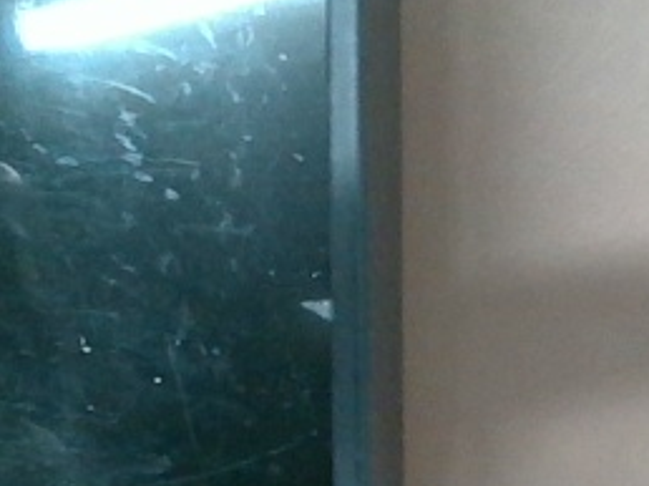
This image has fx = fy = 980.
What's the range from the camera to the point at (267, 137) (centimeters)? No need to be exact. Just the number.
20

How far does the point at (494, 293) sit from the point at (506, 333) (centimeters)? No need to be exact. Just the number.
1

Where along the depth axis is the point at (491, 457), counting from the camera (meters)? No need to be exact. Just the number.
0.21

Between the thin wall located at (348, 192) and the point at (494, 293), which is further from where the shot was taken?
point at (494, 293)

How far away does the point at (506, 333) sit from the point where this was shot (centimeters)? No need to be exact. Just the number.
21

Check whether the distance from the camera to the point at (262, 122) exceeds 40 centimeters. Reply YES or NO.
NO

